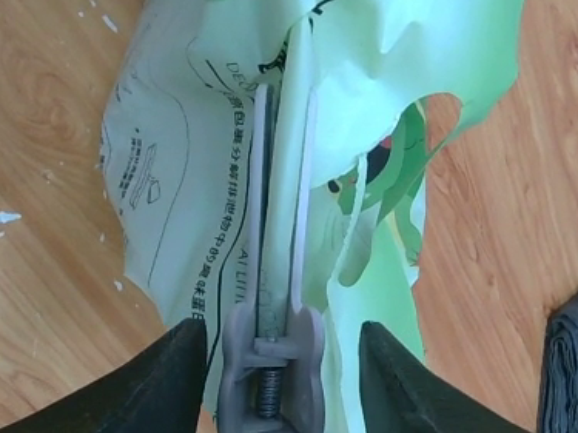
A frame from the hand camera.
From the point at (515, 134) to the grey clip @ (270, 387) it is 0.41 m.
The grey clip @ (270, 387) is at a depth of 0.14 m.
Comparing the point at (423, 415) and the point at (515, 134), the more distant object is the point at (515, 134).
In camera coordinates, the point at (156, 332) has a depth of 0.32 m.
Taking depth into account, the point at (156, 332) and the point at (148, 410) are 0.24 m apart.
